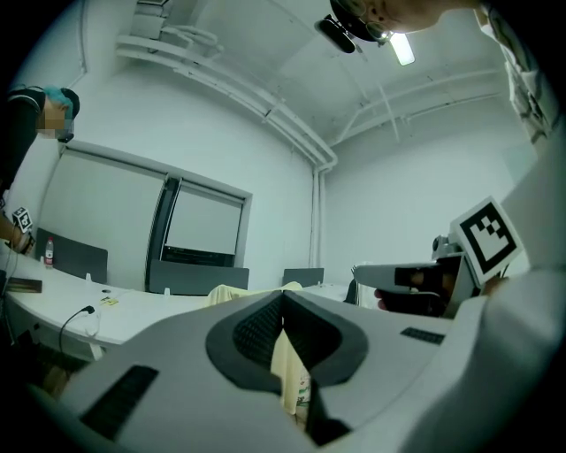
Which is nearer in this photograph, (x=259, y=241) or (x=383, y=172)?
(x=259, y=241)

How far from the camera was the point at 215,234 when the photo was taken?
1.248 m

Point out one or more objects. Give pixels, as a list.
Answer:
- yellow cloth (286, 367)

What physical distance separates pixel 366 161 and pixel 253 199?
1.895 meters

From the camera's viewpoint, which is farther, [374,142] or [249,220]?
[374,142]

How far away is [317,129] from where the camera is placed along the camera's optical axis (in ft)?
7.083

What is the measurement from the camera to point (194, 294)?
83.9cm

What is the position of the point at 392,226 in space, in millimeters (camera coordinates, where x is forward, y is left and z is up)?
(1431, -1415, -31)

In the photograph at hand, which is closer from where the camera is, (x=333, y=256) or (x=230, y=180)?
(x=230, y=180)

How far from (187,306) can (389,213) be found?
226.7 centimetres

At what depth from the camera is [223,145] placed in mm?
1208

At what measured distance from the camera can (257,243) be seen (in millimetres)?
1347

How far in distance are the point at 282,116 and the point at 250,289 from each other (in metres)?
2.241

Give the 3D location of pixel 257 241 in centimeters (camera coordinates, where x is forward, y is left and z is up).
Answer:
(135.0, 24.8, -17.9)

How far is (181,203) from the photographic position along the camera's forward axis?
41.74 inches

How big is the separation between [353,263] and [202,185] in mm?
2069

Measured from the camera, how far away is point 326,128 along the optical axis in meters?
2.115

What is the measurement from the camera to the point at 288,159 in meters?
1.851
